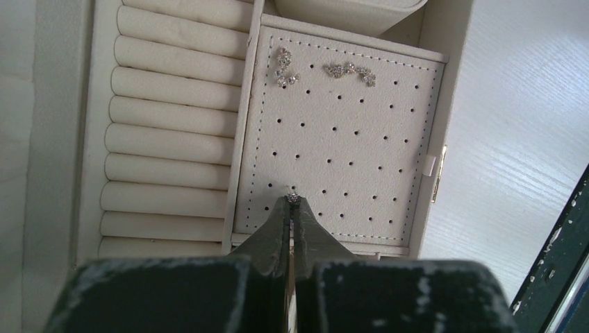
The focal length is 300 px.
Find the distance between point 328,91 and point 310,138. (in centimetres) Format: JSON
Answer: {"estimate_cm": 2.4}
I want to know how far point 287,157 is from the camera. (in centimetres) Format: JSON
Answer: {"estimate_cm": 15.0}
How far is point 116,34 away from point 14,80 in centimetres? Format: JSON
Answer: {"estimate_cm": 4.3}
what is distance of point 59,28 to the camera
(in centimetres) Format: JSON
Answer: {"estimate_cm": 11.8}
